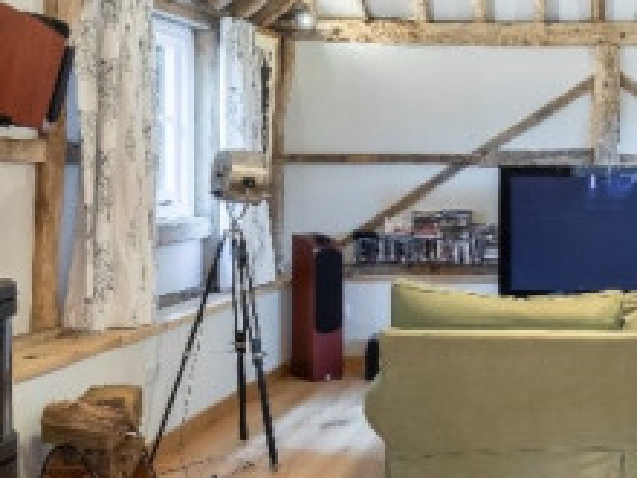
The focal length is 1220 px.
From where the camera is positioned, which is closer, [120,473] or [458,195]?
[120,473]

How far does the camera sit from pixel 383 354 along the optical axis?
4.20m

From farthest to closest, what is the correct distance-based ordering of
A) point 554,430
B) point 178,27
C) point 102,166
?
point 178,27, point 102,166, point 554,430

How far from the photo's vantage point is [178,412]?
19.9 ft

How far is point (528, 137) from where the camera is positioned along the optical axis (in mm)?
7968

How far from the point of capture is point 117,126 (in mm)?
5423

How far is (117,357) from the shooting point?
5207mm

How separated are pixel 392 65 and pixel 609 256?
1.95 metres

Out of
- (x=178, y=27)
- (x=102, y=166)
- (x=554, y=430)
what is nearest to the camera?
(x=554, y=430)

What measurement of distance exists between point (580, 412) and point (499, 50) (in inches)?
169

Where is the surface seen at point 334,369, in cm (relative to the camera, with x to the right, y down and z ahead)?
(12, 80, 769)

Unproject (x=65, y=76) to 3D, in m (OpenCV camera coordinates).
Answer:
(-0.94, -0.63, 5.07)

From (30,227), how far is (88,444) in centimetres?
131

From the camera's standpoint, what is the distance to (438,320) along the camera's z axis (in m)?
4.31

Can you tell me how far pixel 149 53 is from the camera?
5.67 metres

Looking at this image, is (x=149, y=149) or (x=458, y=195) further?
(x=458, y=195)

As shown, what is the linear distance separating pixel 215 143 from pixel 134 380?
195cm

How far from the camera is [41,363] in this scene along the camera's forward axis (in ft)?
14.9

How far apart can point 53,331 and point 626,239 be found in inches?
139

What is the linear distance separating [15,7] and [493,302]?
2245 millimetres

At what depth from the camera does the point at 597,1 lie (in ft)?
25.0

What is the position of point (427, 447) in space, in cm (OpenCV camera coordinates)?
(38, 73, 429)

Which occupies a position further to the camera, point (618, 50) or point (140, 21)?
point (618, 50)
